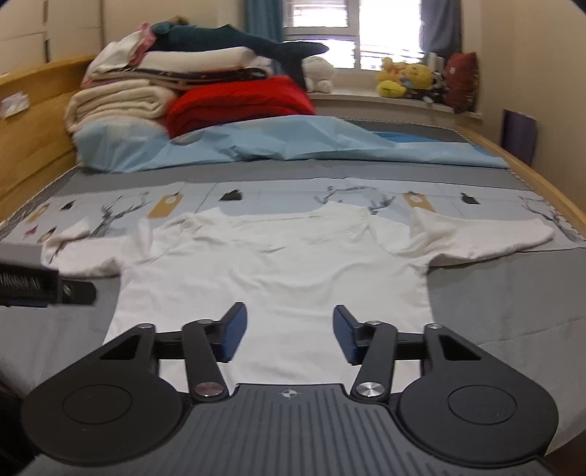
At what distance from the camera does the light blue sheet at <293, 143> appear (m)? About 0.842 metres.
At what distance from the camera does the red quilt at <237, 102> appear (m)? About 0.838 metres.
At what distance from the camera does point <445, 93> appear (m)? About 1.191 metres.
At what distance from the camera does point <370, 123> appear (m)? About 1.202 metres.
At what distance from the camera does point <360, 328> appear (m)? About 0.095 metres.
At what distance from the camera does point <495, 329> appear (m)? About 0.287 metres.
